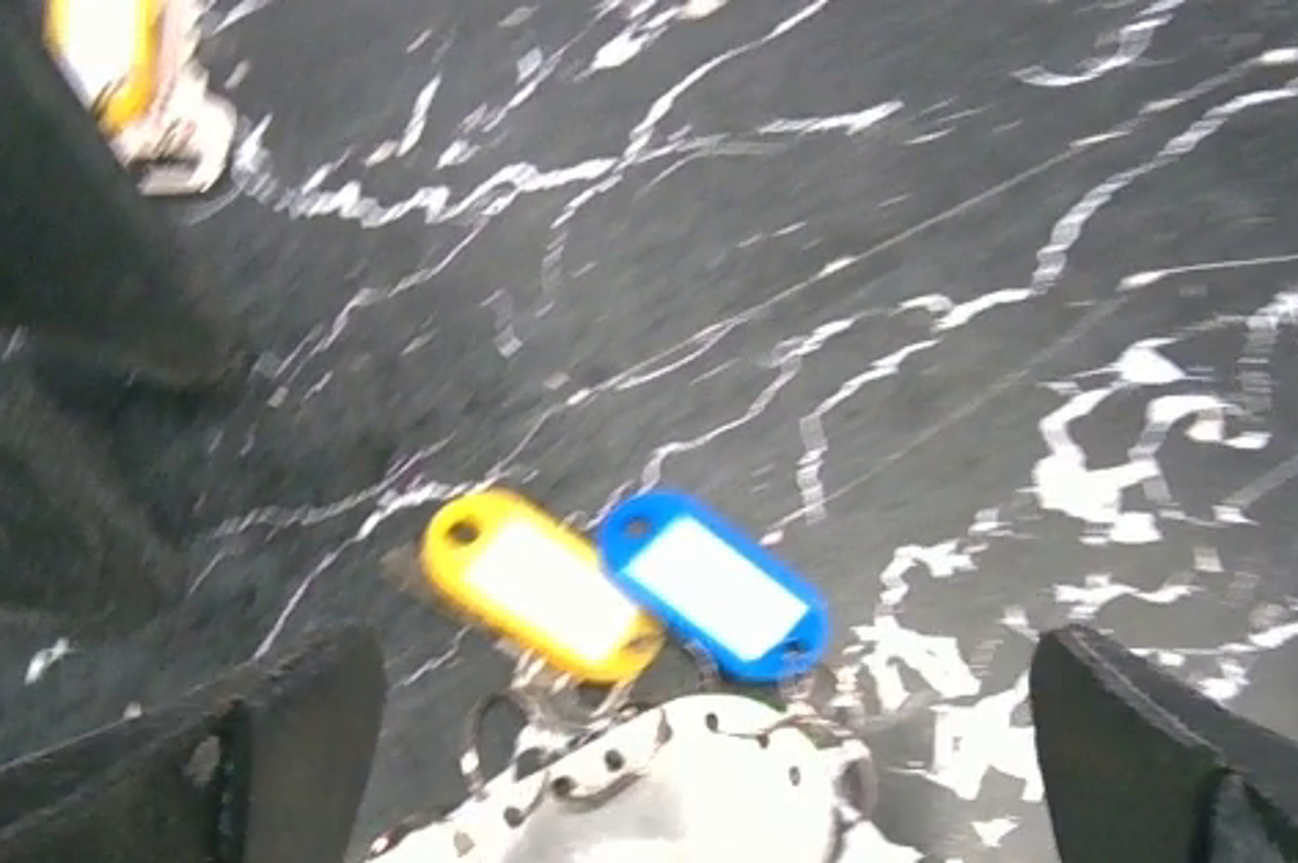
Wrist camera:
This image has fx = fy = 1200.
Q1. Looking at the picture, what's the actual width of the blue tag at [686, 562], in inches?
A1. I'd put it at 0.8 in.

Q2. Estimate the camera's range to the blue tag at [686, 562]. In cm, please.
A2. Around 21.8 cm.

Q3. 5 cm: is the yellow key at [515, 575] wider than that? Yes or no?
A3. No.

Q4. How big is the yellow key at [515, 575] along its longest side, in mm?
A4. Somewhere around 49 mm.

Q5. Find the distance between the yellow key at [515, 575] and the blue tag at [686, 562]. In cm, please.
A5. Best guess: 3.2 cm.

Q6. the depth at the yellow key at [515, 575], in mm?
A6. Approximately 219 mm.

